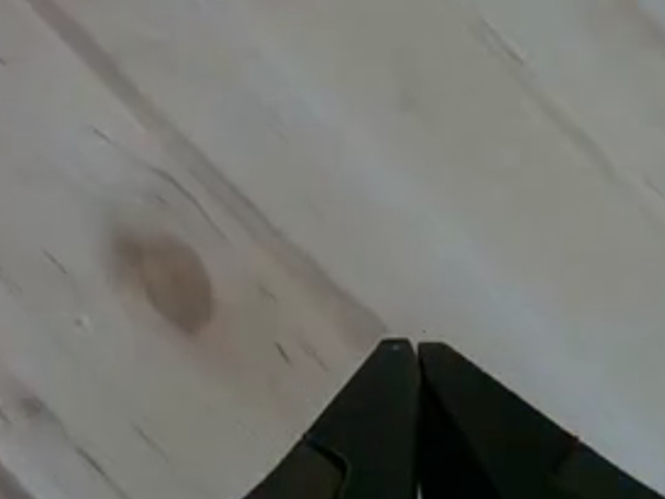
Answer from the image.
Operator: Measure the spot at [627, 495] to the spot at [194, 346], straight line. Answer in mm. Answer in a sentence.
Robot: The Euclidean distance from the spot at [627, 495] to the spot at [194, 346] measures 165 millimetres.
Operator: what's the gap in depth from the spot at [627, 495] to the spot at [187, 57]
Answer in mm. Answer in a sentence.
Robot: The additional distance from the camera to the spot at [187, 57], beyond the spot at [627, 495], is 159 millimetres.
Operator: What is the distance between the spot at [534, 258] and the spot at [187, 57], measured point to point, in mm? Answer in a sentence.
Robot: The spot at [534, 258] and the spot at [187, 57] sit about 114 millimetres from each other.
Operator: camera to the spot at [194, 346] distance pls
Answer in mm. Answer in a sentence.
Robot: The distance from the camera to the spot at [194, 346] comes out to 217 millimetres.
